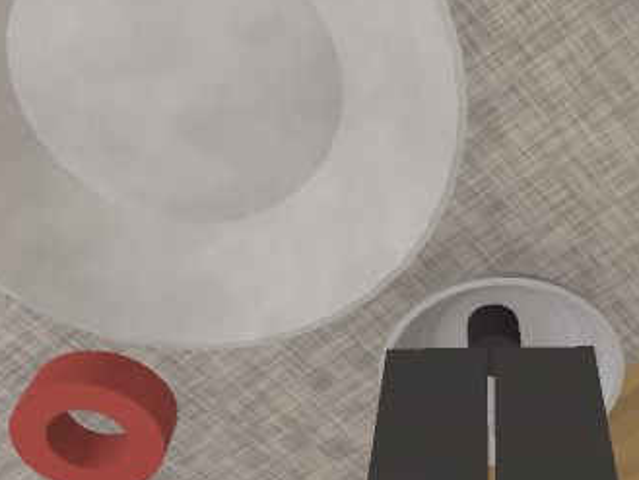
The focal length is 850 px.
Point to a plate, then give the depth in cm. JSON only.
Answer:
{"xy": [146, 57], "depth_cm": 28.0}

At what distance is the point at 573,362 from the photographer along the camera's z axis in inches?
4.33

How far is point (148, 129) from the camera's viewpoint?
0.965 feet

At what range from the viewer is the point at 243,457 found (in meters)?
0.380

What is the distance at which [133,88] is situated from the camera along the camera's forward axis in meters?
0.287

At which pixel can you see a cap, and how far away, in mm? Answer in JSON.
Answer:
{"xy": [494, 331], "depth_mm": 302}

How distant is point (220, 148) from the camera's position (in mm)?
295

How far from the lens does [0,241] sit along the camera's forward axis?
308 millimetres
